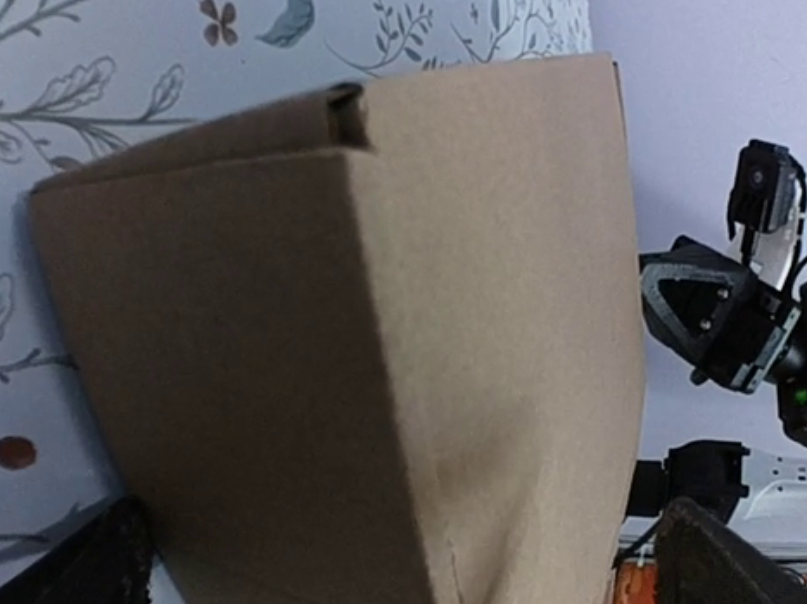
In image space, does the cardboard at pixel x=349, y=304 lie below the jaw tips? No
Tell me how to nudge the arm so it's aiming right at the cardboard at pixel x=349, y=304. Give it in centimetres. Left: 1 centimetre, up: 6 centimetres
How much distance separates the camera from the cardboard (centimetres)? About 6 centimetres
